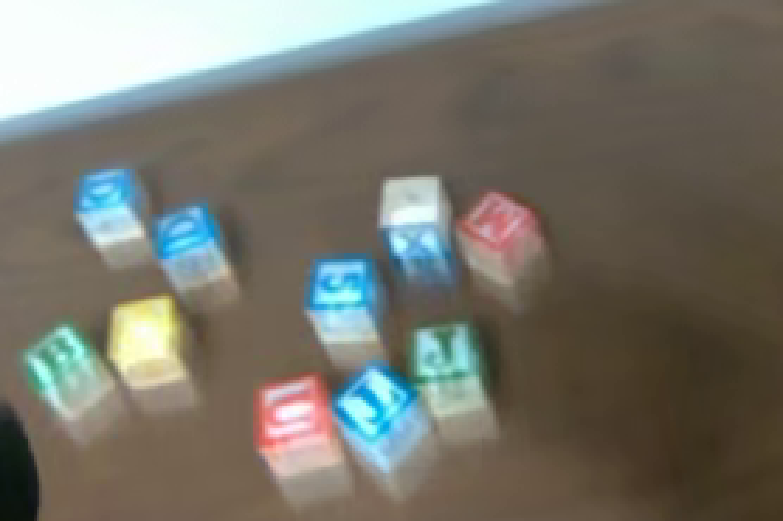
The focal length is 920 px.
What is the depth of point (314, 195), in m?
0.522
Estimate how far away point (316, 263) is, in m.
0.449
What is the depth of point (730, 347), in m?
0.419
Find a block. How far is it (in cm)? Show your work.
Position in the image: (114, 195)
Edge pixels: (114, 170), (114, 266)
Apparent size = 266 − 170 = 96 px
Actual size ≈ 5.4 cm
Distance from the camera = focal length × actual size / apparent size = 920 × 5.4 / 96 = 51.8 cm
